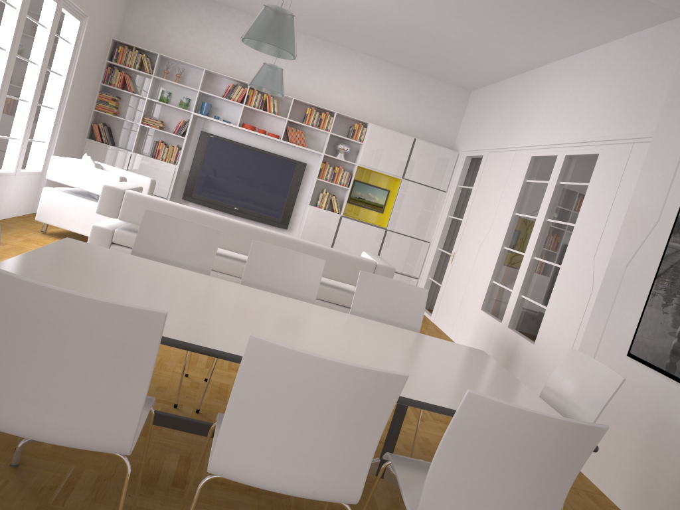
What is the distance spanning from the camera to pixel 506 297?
6.37 m

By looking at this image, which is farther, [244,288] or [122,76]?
[122,76]

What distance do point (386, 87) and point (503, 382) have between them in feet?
23.5

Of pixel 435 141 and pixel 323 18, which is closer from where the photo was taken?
pixel 323 18

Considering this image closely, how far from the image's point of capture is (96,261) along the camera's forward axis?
275 cm

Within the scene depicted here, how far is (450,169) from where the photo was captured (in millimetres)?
9169

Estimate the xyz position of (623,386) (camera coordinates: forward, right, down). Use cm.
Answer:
(392, 189, 96)

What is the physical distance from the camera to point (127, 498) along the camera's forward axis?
2.28 metres

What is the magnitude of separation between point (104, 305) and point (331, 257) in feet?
12.2

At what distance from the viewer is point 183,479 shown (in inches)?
99.3

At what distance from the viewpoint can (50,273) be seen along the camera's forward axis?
2.33 meters

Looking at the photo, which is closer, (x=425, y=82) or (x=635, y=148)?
(x=635, y=148)

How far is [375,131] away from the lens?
894 centimetres

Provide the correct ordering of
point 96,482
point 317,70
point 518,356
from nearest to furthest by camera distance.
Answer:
point 96,482 → point 518,356 → point 317,70

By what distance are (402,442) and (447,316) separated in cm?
421

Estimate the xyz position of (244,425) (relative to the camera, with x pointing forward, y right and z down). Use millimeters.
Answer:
(1722, -279, 534)

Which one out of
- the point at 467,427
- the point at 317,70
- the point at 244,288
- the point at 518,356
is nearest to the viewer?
the point at 467,427

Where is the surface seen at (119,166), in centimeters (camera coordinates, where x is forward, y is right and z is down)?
(853, -319, -111)

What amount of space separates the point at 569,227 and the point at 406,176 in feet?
12.6

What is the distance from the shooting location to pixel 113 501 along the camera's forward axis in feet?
7.31

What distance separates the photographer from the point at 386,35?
778 cm

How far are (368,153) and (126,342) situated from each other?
7619 millimetres

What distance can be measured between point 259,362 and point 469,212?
672 centimetres
